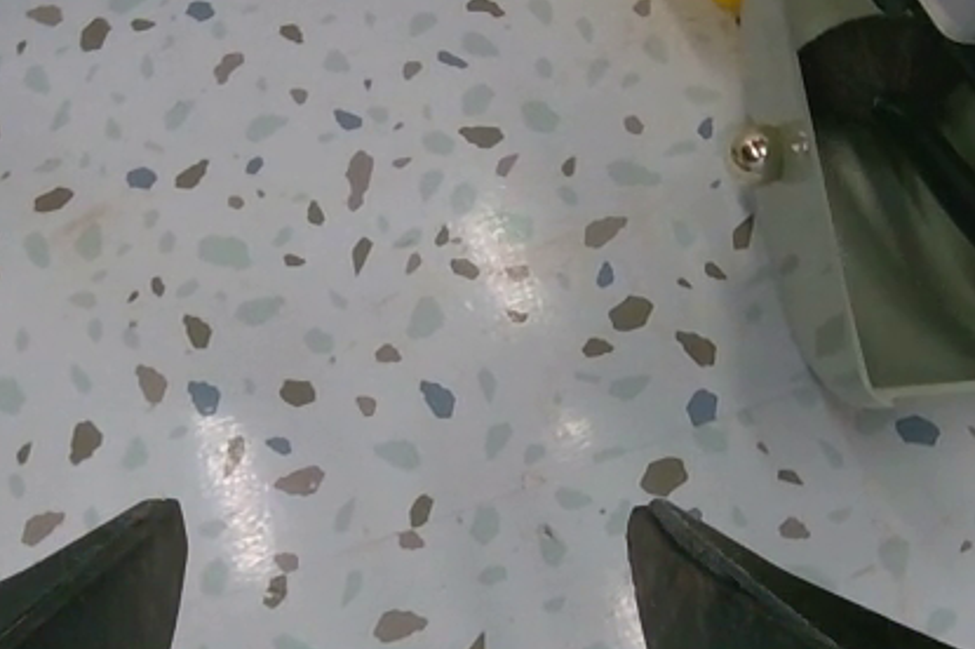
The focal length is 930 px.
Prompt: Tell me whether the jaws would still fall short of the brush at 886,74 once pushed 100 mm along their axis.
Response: yes

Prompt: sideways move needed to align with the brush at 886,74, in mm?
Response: 189 mm right

